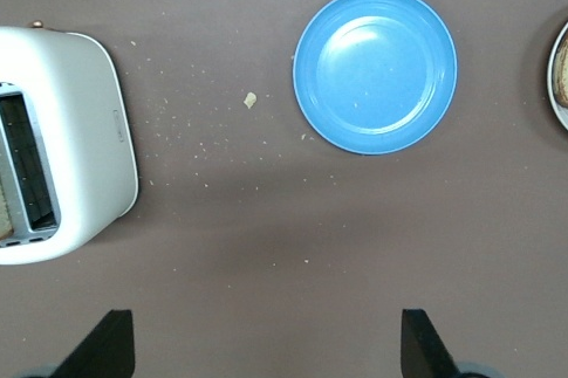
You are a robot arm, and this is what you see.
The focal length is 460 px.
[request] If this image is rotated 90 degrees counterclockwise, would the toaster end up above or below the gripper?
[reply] below
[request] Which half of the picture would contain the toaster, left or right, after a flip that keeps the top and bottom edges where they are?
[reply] right
